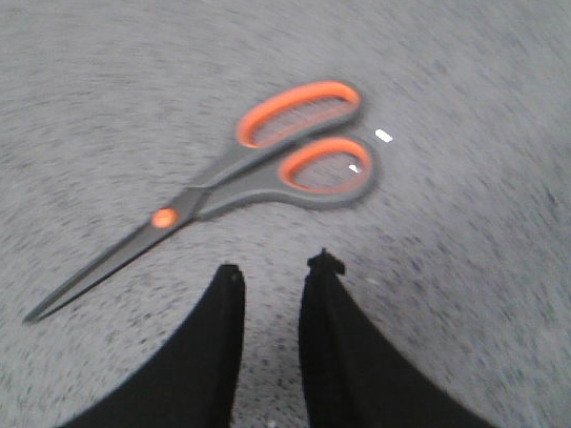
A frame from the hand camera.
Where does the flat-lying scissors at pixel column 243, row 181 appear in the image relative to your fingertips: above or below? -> above
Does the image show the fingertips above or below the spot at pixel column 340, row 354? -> above
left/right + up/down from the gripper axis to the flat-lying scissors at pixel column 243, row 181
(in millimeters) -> left: 13 millimeters, down: 34 millimeters
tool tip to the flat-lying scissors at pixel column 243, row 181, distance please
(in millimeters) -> 151 millimeters
